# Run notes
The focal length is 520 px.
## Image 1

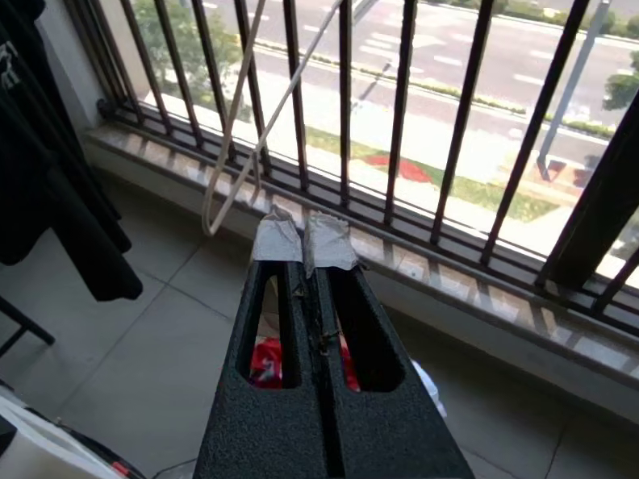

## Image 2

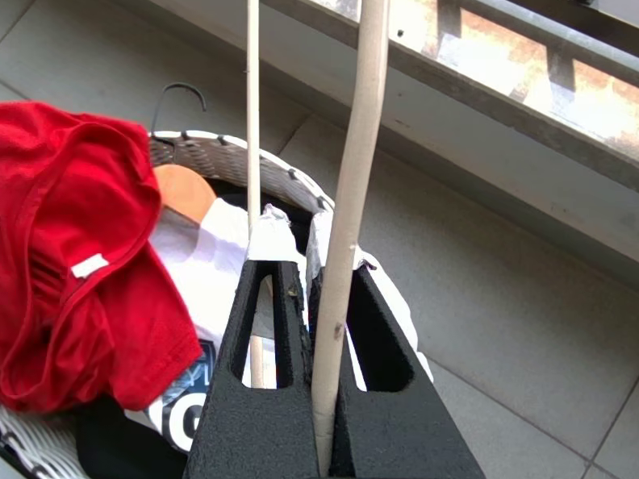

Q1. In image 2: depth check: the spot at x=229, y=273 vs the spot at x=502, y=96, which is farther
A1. spot at x=502, y=96

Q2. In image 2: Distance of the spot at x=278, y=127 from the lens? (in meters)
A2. 0.86

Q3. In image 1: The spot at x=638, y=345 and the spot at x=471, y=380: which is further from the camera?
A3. spot at x=471, y=380

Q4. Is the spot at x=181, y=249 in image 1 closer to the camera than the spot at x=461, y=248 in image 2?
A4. no

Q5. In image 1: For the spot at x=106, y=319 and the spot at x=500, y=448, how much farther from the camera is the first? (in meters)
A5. 0.27

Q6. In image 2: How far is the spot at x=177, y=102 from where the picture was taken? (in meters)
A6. 0.88

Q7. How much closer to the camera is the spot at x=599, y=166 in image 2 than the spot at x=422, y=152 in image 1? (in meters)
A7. 0.63

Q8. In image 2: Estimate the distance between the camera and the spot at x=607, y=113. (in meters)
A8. 0.55

